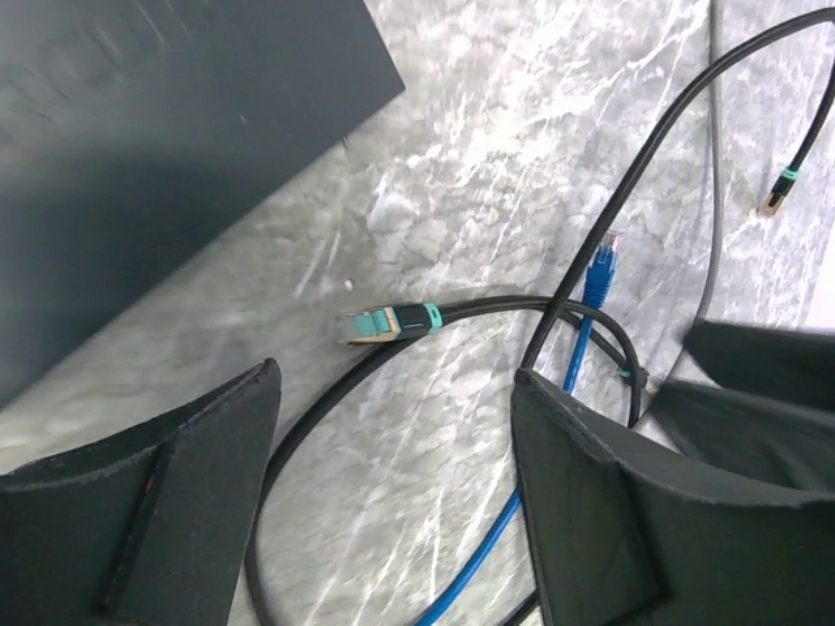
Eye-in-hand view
Is the blue plug @ (600, 254) within a radius of 35 cm around the gripper fingertips?
[A] Yes [B] No

[A] Yes

Should the hand be moved left or right to match up with the switch @ (170, 131)?
[A] left [B] right

[A] left

Approach-axis distance from fingertips to the switch @ (170, 131), please.
[A] 5.5 cm [B] 7.9 cm [C] 3.8 cm

[C] 3.8 cm

